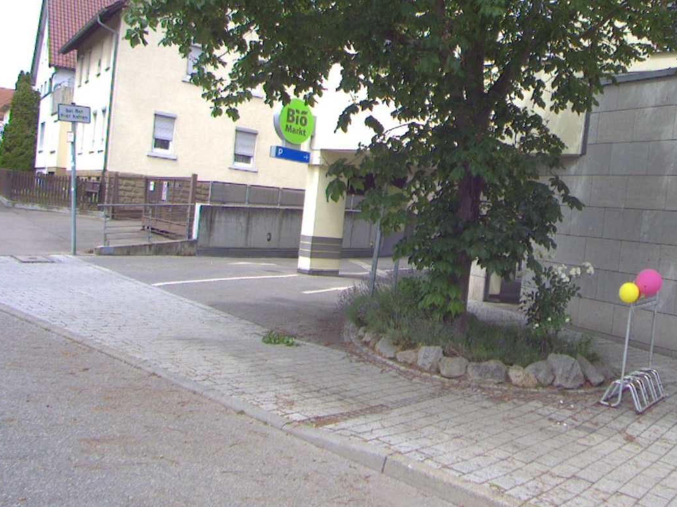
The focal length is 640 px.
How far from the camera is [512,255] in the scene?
6.68 m

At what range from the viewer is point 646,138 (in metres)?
9.42

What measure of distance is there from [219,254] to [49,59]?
94.5ft

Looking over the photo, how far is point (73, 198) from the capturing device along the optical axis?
87.2ft

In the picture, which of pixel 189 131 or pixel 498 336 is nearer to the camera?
pixel 498 336

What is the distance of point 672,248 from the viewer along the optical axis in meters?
8.94

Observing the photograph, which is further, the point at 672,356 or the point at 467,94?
the point at 672,356

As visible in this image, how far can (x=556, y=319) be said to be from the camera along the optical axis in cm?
727

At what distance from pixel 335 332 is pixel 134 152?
776 inches

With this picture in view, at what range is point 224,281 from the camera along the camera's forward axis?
1270 centimetres

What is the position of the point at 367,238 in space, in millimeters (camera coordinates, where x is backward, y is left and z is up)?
(-25187, -1169, 579)

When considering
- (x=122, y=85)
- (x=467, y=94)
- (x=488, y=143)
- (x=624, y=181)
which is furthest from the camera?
(x=122, y=85)

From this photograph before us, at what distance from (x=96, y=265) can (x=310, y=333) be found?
233 inches

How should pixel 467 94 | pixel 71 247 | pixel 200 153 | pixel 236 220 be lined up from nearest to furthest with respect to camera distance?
pixel 467 94 < pixel 71 247 < pixel 236 220 < pixel 200 153

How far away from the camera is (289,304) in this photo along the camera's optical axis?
10.9 m

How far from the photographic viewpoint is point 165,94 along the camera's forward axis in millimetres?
26788

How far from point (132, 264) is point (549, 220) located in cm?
933

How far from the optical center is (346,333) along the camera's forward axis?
29.5ft

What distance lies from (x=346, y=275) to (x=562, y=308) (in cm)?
1063

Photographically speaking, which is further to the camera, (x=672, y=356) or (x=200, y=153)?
(x=200, y=153)

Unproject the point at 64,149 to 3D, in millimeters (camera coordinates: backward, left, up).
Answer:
(-34730, 13437, 5053)

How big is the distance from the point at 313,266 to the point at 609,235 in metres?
7.69

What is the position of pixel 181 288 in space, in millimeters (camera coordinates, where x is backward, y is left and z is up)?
(-11327, 2567, -548)
